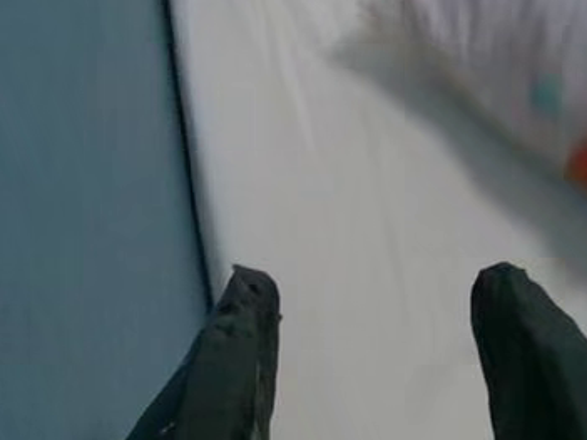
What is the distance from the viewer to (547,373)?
79 millimetres

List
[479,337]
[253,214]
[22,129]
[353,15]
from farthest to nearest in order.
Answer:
[353,15] > [253,214] > [22,129] > [479,337]

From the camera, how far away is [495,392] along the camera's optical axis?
9.3cm

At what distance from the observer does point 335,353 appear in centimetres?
42.6

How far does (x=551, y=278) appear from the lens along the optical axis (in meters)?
0.425

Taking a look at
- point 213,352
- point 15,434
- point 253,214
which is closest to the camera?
point 213,352

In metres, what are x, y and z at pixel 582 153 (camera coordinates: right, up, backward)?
(0.177, 0.041, -0.416)

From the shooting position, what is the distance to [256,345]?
0.282 ft

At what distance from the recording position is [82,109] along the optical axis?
1.080ft

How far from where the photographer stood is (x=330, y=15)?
59.3cm

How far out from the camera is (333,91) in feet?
1.788

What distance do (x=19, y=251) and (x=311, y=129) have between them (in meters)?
0.328

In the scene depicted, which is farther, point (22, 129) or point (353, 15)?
point (353, 15)

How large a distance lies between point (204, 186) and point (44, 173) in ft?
0.841

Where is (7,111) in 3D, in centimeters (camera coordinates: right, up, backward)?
(-10.3, 3.9, -24.8)

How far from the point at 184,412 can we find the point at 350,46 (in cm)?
52.4

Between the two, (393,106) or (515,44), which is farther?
(393,106)

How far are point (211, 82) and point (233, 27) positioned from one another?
0.066 metres

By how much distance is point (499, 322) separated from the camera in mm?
96

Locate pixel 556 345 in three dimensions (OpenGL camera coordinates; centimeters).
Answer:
(3.2, -1.5, -8.2)

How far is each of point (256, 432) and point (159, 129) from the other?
16.66 inches

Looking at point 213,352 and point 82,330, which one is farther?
point 82,330

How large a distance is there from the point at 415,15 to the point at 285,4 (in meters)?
0.160
